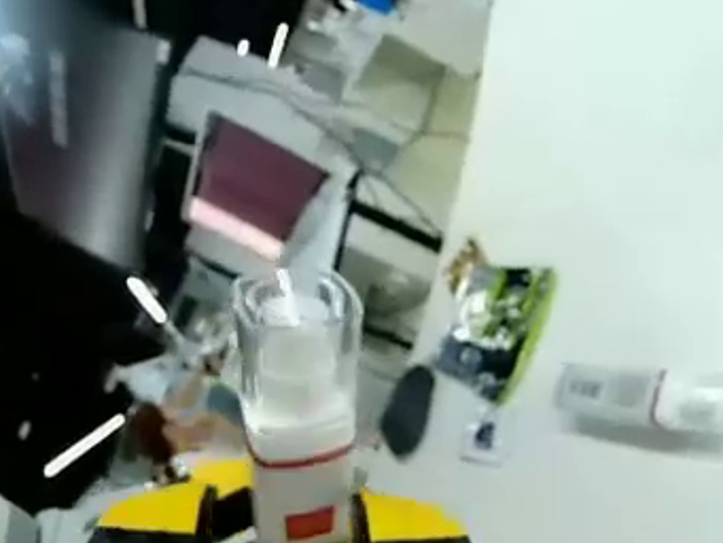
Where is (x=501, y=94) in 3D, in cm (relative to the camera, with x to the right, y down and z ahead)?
(20.6, -24.6, 58.2)

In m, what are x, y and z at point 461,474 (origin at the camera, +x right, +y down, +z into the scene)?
(0.089, 0.166, 0.344)

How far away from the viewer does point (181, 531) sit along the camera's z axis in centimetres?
7.0

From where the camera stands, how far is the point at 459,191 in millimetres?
606

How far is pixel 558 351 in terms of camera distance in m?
0.307

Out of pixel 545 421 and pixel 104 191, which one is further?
pixel 104 191

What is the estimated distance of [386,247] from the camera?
6.707 ft

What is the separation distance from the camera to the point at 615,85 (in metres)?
0.335

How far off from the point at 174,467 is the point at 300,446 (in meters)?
1.383

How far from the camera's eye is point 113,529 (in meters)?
0.063

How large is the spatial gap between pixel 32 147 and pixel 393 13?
2.544m

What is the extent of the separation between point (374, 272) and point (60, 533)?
6.587 feet

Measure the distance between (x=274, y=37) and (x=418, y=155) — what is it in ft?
7.952

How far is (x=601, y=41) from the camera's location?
0.370 m

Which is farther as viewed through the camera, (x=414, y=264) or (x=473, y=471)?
(x=414, y=264)

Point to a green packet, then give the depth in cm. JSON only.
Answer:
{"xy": [501, 323], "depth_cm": 38.7}

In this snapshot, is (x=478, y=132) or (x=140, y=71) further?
(x=478, y=132)

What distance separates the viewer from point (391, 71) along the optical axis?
333.0 cm
